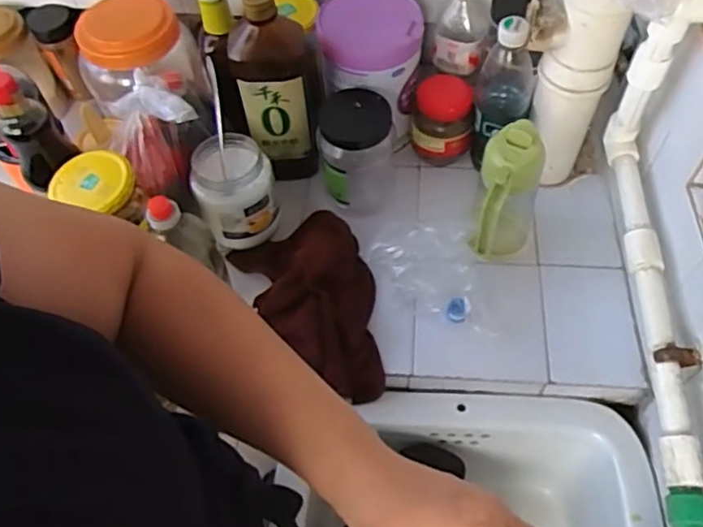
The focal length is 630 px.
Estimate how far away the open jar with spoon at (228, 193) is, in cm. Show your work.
Opposite edges: (227, 134), (227, 254)
Real size across the line of sight ≈ 14.2 cm
Size in the image = 254 - 134 = 120 px
Depth = focal length * real size / size in the image = 630 * 14.2 / 120 = 74.5 cm
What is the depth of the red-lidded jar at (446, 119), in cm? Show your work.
Opposite edges: (440, 72), (440, 165)
Real size across the line of sight ≈ 12.2 cm
Size in the image = 165 - 72 = 93 px
Depth = focal length * real size / size in the image = 630 * 12.2 / 93 = 82.6 cm
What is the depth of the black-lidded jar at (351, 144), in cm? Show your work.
Opposite edges: (355, 88), (355, 215)
Real size across the line of sight ≈ 16.3 cm
Size in the image = 215 - 88 = 127 px
Depth = focal length * real size / size in the image = 630 * 16.3 / 127 = 80.9 cm
